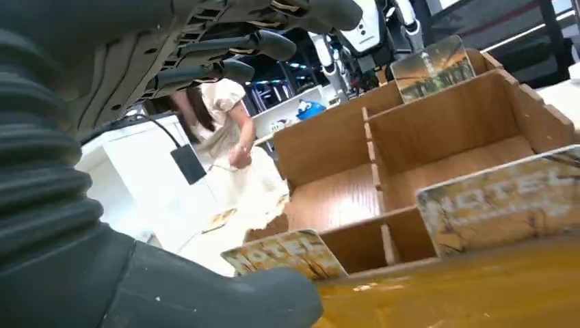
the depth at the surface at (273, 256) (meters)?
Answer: That's 0.147 meters.
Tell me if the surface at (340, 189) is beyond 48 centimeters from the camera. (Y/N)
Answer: N
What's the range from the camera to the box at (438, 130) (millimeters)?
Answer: About 234 millimeters from the camera.
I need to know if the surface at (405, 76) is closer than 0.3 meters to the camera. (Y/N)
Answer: Y
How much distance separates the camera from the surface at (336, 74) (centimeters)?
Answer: Somewhere near 204.8 centimeters.
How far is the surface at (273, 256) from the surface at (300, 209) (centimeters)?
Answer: Roughly 12.8 centimeters in a straight line.
